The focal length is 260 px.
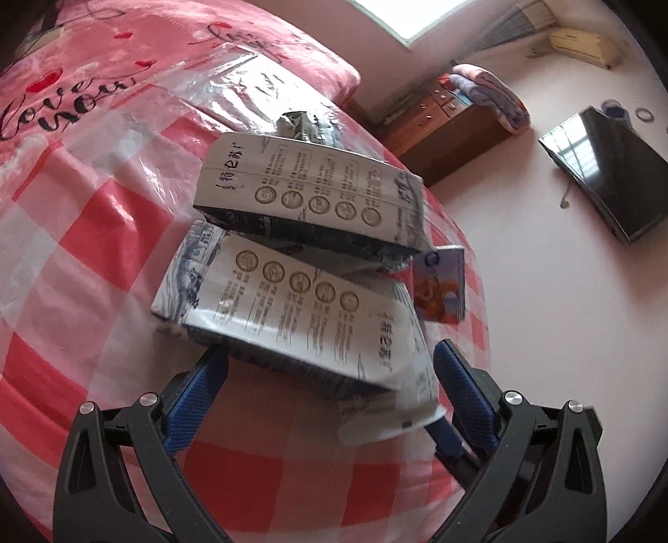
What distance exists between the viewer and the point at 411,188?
0.491 feet

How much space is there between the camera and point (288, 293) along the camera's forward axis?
122 millimetres

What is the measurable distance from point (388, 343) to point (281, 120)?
0.777 ft

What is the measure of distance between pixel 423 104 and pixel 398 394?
214.4 cm

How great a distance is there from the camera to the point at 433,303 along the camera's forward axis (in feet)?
0.767

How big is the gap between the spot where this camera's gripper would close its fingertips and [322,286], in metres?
0.028

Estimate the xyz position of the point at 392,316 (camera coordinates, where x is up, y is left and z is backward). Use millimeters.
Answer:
(-26, -37, -147)

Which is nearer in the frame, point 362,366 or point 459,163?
point 362,366

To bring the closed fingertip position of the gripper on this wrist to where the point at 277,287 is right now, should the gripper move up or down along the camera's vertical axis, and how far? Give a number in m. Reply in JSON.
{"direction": "up", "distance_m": 0.028}

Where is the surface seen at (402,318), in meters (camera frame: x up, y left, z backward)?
(-0.028, -0.044, -0.150)

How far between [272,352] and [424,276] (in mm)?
184

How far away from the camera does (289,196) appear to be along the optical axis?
0.421 ft

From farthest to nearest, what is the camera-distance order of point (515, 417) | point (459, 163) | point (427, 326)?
1. point (459, 163)
2. point (427, 326)
3. point (515, 417)

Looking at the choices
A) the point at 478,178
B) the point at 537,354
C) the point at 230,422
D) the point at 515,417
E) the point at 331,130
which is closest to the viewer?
the point at 515,417

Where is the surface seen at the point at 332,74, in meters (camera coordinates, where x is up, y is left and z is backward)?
(0.752, -0.007, -0.762)

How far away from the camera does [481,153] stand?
1252 mm

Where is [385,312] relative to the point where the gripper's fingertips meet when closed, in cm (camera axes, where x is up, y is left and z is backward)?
(1.2, -3.2, -1.5)

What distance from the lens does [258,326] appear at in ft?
0.350

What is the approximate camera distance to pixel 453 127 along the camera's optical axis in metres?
1.183

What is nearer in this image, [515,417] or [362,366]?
[515,417]

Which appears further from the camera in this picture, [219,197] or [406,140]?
[406,140]

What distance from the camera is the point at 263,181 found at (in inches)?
4.97

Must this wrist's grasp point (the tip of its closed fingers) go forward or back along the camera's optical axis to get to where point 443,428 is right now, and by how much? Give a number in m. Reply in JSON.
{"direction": "forward", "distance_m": 0.023}

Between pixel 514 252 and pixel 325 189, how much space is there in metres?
1.004

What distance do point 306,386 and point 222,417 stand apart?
0.056 m

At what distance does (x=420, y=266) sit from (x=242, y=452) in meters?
0.221

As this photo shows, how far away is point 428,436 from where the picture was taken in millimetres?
197
